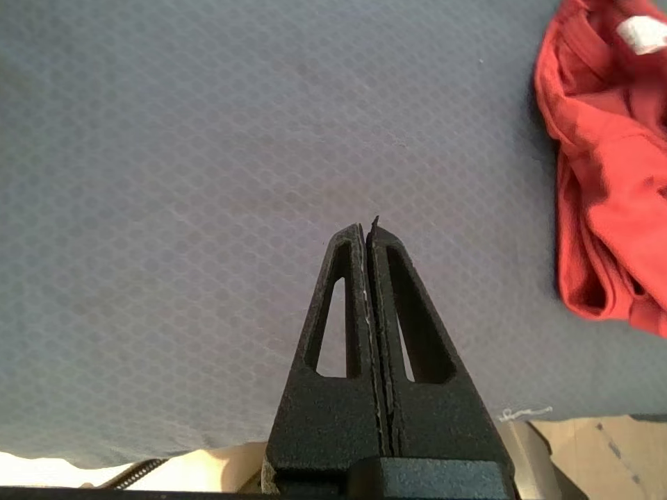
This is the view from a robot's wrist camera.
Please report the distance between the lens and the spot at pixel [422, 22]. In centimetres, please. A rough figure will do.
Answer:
Around 26 centimetres.
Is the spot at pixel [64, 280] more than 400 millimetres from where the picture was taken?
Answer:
No.
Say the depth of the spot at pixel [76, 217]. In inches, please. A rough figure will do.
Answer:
Around 8 inches.
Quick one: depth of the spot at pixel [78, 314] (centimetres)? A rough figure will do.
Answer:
Around 20 centimetres.
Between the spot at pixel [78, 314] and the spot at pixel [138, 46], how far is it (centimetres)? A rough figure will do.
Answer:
Around 13 centimetres.
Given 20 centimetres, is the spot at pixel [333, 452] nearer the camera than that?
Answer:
Yes.
